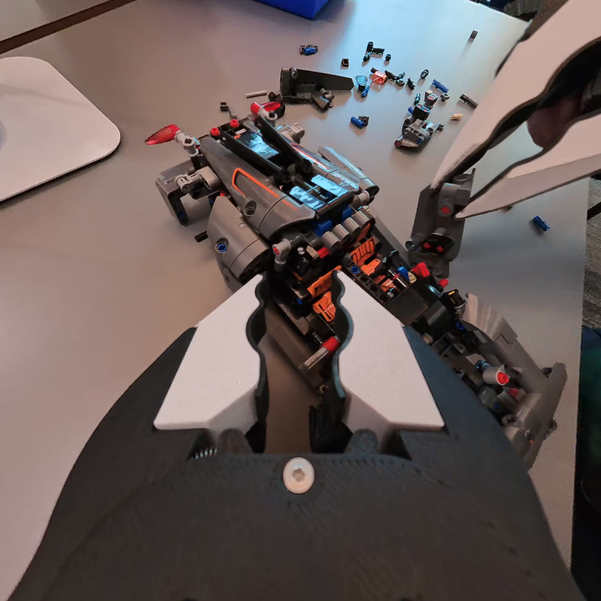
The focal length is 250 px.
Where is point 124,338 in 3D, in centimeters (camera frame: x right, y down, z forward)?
(-10.9, 2.3, 15.6)

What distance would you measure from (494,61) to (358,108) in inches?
10.44

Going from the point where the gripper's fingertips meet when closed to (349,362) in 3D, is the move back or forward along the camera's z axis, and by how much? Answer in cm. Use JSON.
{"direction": "back", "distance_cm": 7.3}

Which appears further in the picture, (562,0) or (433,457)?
(562,0)

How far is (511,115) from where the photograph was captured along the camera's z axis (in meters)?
0.11

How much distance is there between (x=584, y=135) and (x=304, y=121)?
22.7 cm

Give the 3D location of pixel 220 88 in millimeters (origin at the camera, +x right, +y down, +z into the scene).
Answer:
(-84, -225, 267)

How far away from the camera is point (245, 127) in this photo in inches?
6.94

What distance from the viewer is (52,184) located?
19.5 cm

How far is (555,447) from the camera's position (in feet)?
0.52

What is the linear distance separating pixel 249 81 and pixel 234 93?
0.03 metres

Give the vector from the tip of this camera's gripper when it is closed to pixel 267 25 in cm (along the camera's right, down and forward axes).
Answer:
(-4.4, -34.6, 18.0)

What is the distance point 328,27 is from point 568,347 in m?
0.47

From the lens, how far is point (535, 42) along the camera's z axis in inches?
4.18

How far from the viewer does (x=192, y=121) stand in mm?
242

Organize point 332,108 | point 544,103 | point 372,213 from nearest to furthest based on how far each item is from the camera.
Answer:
point 544,103, point 372,213, point 332,108

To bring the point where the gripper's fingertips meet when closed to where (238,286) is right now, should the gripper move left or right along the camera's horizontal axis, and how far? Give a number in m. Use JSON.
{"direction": "left", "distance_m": 0.037}

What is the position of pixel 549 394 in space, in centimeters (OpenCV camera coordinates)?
(13.4, 5.1, 13.5)

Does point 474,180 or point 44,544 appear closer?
point 44,544

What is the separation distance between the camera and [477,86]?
13.01 inches

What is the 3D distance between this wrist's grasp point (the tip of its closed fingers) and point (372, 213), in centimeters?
11.2

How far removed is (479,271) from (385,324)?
0.17m

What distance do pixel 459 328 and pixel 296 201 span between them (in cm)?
11.6

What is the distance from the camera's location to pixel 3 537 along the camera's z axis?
11.5 cm

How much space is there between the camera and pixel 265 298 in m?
0.12

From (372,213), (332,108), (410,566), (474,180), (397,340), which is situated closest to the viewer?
(410,566)

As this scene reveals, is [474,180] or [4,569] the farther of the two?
[474,180]
